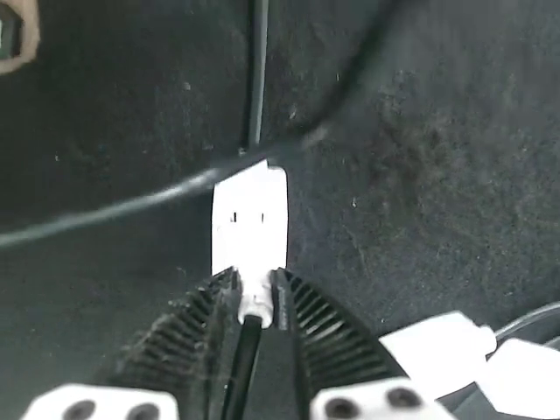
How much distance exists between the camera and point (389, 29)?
5.69 inches

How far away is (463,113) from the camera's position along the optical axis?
16.0 cm

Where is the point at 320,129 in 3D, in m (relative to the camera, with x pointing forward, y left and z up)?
(0.158, -0.018, 0.030)

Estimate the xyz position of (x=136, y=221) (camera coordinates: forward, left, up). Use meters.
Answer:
(0.169, 0.059, -0.007)

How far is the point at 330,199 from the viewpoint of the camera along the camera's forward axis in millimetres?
172

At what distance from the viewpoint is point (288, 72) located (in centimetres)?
14.9

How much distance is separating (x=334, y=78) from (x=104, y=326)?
0.153 metres

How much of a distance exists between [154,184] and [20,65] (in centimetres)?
6.2

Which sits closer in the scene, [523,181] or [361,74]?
[361,74]

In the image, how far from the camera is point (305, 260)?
7.22 inches

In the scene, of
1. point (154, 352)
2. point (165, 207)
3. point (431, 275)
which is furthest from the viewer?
point (431, 275)

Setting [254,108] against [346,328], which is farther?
[254,108]

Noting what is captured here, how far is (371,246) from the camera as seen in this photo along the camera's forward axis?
183mm

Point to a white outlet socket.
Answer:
(251, 211)

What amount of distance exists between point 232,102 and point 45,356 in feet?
0.503

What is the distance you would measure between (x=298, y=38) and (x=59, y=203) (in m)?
0.115

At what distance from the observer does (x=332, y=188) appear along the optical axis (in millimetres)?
169

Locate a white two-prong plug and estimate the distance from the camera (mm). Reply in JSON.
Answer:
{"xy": [255, 304], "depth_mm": 125}

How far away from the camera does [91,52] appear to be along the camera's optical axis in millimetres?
141
